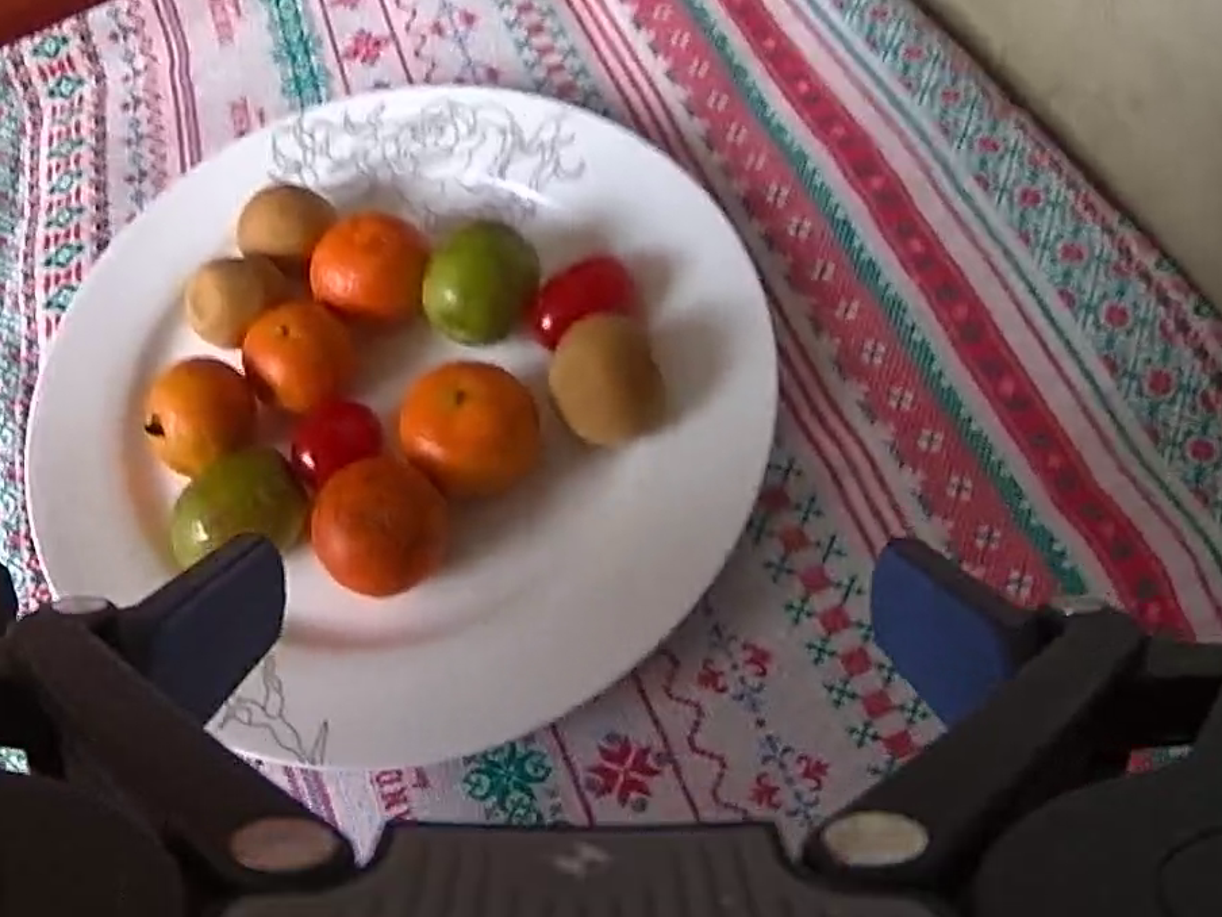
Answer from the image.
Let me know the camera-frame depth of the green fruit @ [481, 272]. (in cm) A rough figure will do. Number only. 25
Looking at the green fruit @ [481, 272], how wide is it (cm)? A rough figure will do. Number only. 3
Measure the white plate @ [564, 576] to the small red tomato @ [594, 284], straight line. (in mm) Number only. 75
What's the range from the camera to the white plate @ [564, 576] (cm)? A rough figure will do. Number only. 23
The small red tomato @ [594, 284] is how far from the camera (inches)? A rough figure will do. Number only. 10
